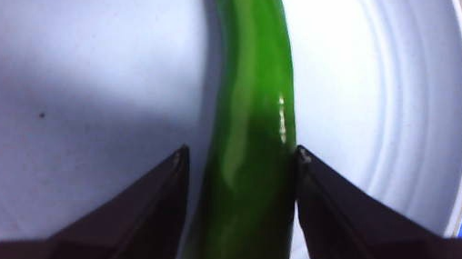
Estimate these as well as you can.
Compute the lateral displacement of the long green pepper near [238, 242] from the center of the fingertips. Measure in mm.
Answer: 1 mm left
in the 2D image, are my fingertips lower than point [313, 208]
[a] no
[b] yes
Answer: [a] no
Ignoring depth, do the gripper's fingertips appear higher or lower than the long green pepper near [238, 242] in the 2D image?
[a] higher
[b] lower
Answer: [a] higher
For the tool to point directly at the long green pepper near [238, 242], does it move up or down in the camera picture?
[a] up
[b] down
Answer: [b] down
